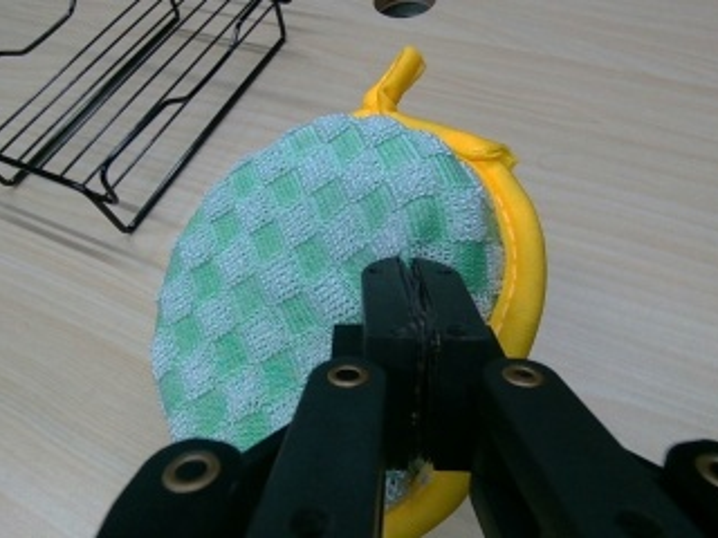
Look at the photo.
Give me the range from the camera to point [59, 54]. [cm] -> Approx. 40.6 cm.
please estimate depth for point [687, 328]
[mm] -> Approx. 225 mm.
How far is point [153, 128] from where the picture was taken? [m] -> Approx. 0.341 m.
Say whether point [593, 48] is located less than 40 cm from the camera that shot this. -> Yep.
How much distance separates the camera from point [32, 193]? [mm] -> Approx. 326 mm.
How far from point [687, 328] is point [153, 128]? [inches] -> Approx. 13.5 in.
